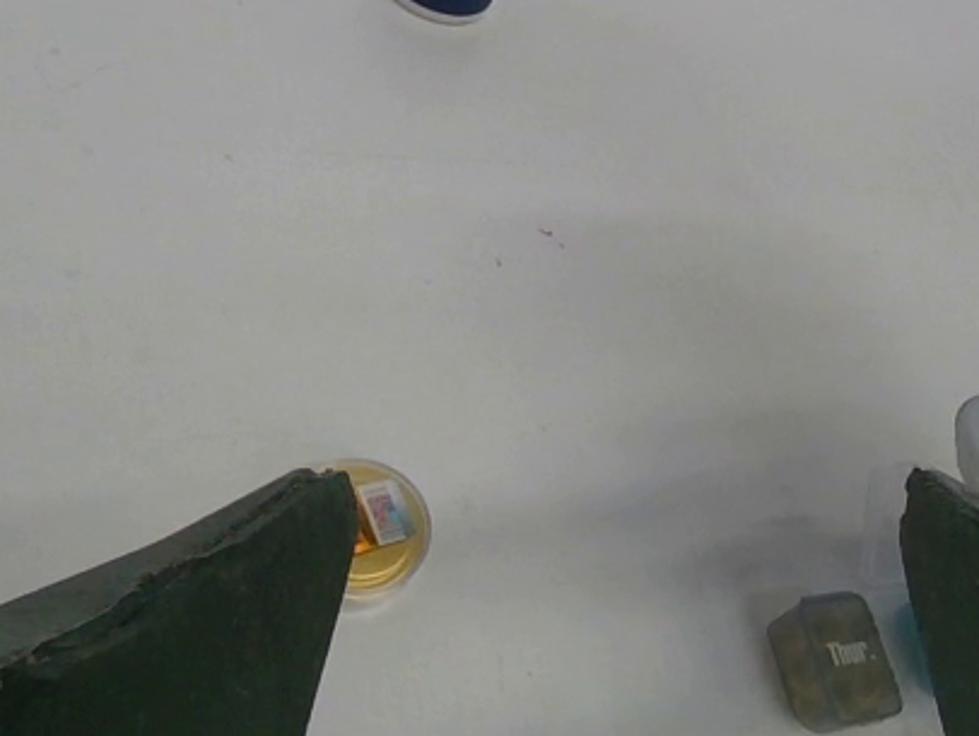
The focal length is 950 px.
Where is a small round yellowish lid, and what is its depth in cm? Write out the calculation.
Pixel: (391, 512)
Opposite edges: (377, 465), (393, 590)
Size in the image = sqrt((393 - 377)^2 + (590 - 465)^2) = 126 px
Physical size ≈ 3.5 cm
Distance from the camera = focal length * physical size / size in the image = 950 * 3.5 / 126 = 26.4 cm
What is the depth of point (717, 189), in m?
0.42
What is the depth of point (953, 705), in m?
0.12
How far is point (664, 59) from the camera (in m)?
0.45
